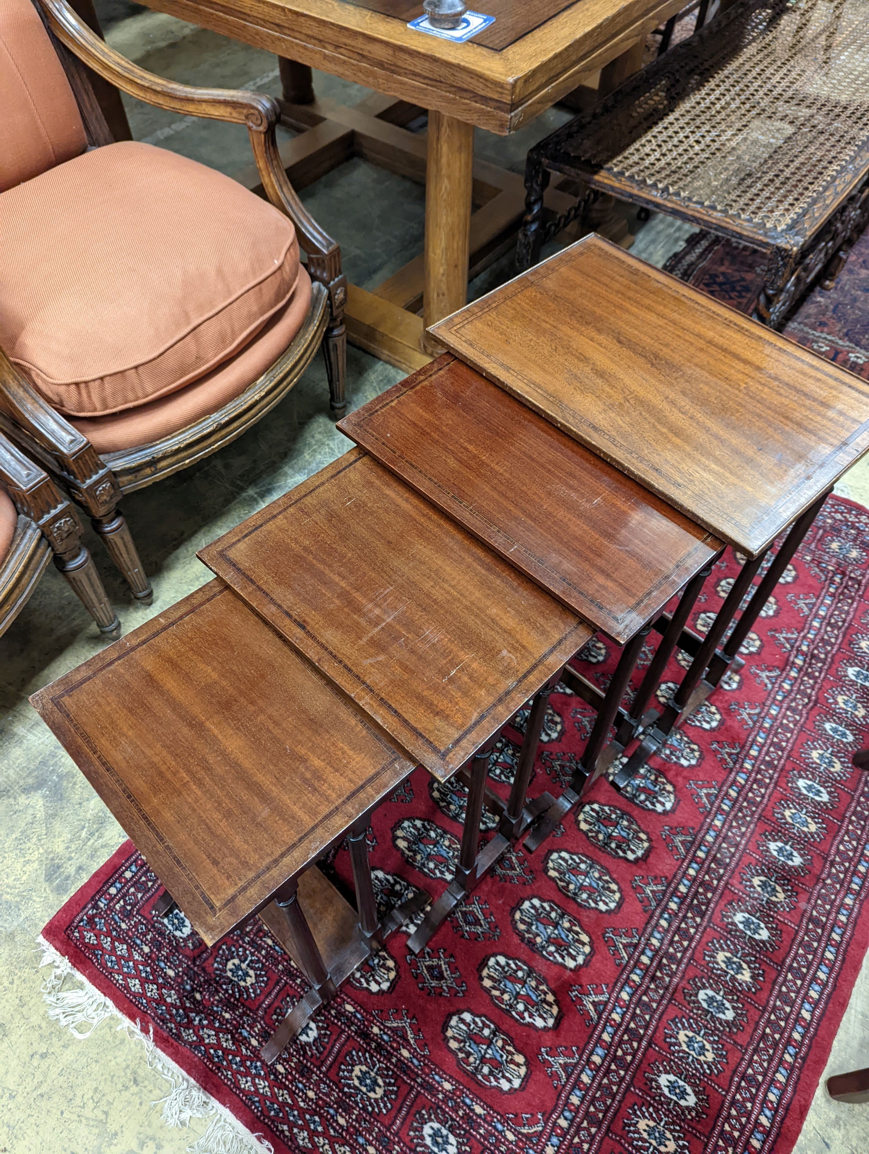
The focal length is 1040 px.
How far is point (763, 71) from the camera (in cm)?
218.2
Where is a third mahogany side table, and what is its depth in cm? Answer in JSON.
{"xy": [407, 626], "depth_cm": 127.0}
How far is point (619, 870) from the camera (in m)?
1.613
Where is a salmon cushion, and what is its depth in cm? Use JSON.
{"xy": [203, 388], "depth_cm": 174.3}
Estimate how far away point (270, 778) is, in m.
1.190
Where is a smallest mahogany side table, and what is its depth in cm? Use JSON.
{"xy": [235, 781], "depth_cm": 118.9}
